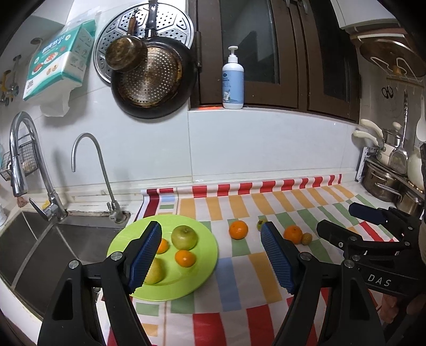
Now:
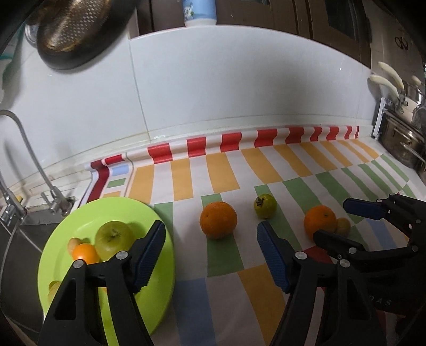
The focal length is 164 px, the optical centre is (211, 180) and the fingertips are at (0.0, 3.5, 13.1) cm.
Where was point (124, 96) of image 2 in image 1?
[180, 149]
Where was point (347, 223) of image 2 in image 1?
[309, 235]
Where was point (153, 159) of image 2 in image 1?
[193, 194]
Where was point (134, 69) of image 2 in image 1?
[189, 132]
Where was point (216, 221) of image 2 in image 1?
[238, 230]
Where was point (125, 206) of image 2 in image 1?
[183, 220]
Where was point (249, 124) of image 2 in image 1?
[257, 177]
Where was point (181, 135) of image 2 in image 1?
[214, 181]
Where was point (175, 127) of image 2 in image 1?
[211, 175]
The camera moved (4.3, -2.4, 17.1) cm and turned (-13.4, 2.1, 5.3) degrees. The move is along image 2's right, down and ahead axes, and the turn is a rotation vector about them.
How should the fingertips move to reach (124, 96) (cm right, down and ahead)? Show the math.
Same point in image 1: (180, 149)
Lens distortion: too large to triangulate
Depth ≈ 23.4 cm
Right of the camera ≈ -15.4 cm
Down from the camera ≈ -15.0 cm
Offset = (right, down, depth) − fingertips = (-15.4, -15.0, 23.4) − (0.0, 3.5, 13.1) = (-15.4, -18.5, 10.3) cm
Between the fingers? no
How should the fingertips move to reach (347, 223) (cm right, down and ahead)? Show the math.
Same point in image 1: (309, 235)
Lens distortion: too large to triangulate
Depth ≈ 14.0 cm
Right of the camera ≈ 16.2 cm
Down from the camera ≈ 5.1 cm
Offset = (right, down, depth) − fingertips = (16.2, 5.1, 14.0) − (0.0, 3.5, 13.1) = (16.2, 1.6, 0.9) cm
Between the fingers? no
